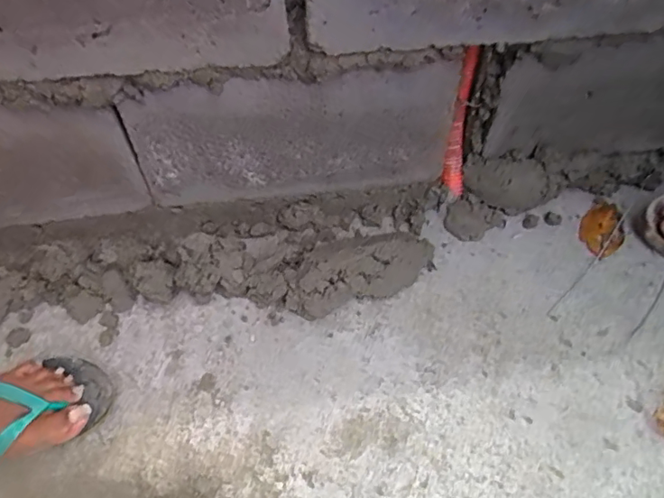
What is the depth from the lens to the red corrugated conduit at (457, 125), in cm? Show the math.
Edges: (469, 45), (451, 193)
True span parallel to the image plane ~ 19.0 cm
Apparent span = sqrt((469 - 451)**2 + (193 - 45)**2) = 149 px
Focal length ~ 550 px
Distance from the camera = focal length * true span / apparent span = 550 * 19.0 / 149 = 70.1 cm
